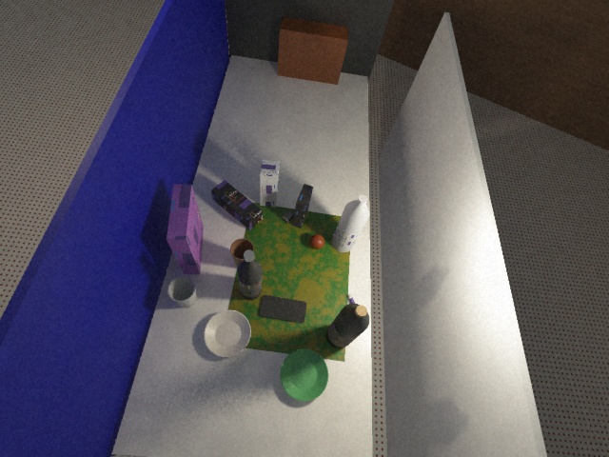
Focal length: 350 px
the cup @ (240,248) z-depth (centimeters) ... 126.0
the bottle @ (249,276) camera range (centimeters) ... 105.1
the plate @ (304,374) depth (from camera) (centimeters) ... 112.5
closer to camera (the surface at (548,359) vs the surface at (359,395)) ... surface at (359,395)
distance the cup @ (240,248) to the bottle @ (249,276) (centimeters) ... 23.1
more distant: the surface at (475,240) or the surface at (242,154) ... surface at (242,154)
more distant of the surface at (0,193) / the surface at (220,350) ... surface at (0,193)
